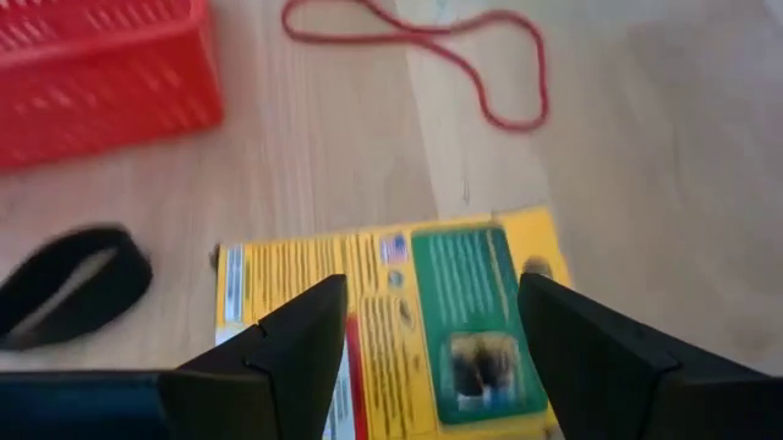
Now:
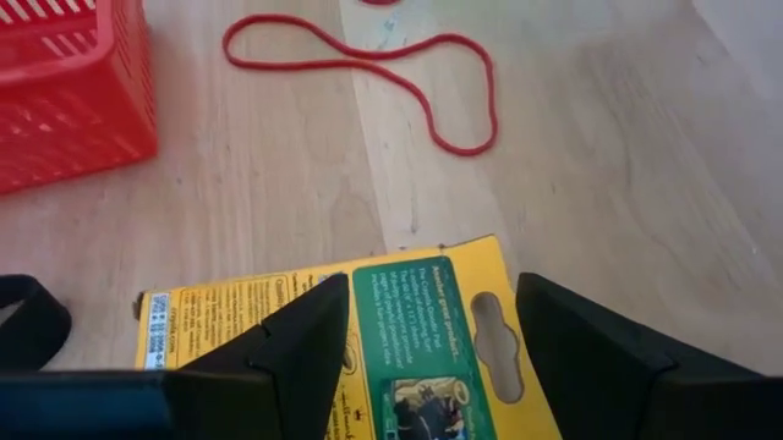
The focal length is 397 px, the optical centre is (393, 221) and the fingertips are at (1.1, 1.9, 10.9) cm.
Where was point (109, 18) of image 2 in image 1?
out of view
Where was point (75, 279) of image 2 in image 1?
[153, 231]
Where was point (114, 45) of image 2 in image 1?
[201, 14]
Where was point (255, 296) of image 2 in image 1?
[321, 253]
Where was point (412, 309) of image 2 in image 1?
[467, 271]
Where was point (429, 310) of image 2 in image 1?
[482, 272]
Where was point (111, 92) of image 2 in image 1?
[195, 59]
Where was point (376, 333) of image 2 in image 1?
[433, 292]
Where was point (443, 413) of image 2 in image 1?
[496, 364]
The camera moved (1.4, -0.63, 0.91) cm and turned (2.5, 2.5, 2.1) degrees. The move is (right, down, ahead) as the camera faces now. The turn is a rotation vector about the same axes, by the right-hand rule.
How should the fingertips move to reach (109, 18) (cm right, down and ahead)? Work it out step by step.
Same point in image 1: out of view, so can't triangulate
Depth by eye ≈ 12.2 cm
Right of the camera ≈ -8.9 cm
Down from the camera ≈ -6.3 cm
From the fingertips = (right, down, depth) - fingertips = (-8.9, -6.3, 12.2) - (1.1, 1.9, 10.9) = (-10.0, -8.2, 1.3) cm
Between the fingers? no
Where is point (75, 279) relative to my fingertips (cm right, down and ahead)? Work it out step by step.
Same point in image 1: (153, 231)
Lens distortion: small
Corrected for the turn = (153, 231) rotated by (-2.5, -2.5, -2.1) degrees = (129, 258)
Disparity in x = 129 - 75 = 54 px
Pixels from centre = 129 - 393 = -264 px
Depth = (focal length × move right - pixels from centre × move ahead) / disparity = (397 × 1.4 - (-264) × 0.91) / 54 = (555.8 - (-240.24)) / 54 = 796.04 / 54 = 14.7 cm
Right of the camera ≈ -12.0 cm
Down from the camera ≈ 2.2 cm
From the fingertips = (right, down, depth) - fingertips = (-12.0, 2.2, 14.7) - (1.1, 1.9, 10.9) = (-13.1, 0.3, 3.8) cm
Between the fingers? no
